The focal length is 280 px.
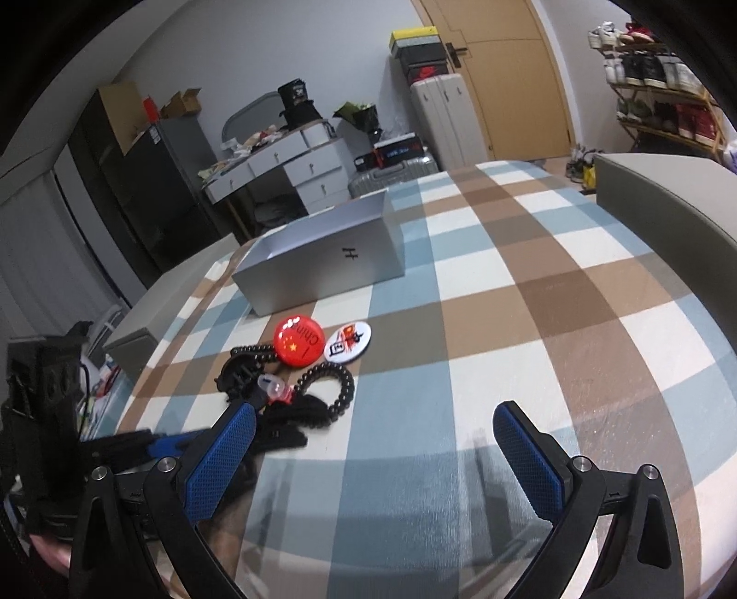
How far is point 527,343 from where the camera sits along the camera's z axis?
0.537ft

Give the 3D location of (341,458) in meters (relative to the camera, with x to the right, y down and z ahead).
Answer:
(-0.021, 0.081, 0.153)

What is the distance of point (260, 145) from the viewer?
1.451m

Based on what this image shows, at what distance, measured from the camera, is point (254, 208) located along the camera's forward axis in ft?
6.619

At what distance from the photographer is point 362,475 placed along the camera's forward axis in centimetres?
14.0

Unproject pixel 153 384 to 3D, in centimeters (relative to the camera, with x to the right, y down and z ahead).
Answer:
(-32.7, 9.4, 31.3)

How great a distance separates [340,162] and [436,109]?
638 millimetres

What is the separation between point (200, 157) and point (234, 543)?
7.754 ft

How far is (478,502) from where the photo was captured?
10.7 centimetres

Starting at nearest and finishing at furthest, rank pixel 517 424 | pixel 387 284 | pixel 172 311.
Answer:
pixel 517 424 < pixel 387 284 < pixel 172 311

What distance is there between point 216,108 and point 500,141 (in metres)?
2.206

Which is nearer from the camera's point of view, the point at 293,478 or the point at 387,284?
the point at 293,478

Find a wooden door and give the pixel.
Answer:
(511, 88)

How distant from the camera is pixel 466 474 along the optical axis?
0.395ft

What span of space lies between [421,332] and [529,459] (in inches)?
5.43

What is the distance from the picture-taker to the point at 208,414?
0.224 metres

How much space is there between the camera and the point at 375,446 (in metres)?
0.152

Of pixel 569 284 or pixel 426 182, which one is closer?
pixel 569 284
